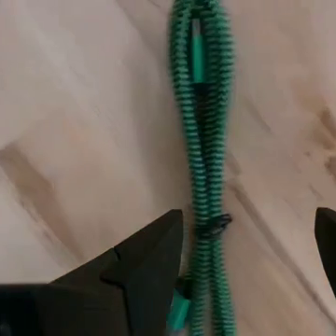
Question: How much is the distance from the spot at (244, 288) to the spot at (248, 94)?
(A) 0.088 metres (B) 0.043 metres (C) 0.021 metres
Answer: A

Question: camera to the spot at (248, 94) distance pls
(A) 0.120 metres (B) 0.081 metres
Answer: A

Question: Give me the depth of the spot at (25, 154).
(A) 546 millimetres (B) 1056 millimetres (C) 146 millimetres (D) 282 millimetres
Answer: C

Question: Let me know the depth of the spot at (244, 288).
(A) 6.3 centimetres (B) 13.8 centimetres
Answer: B

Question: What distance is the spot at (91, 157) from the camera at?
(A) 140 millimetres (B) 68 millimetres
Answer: A

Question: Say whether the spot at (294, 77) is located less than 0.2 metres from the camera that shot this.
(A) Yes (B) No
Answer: A

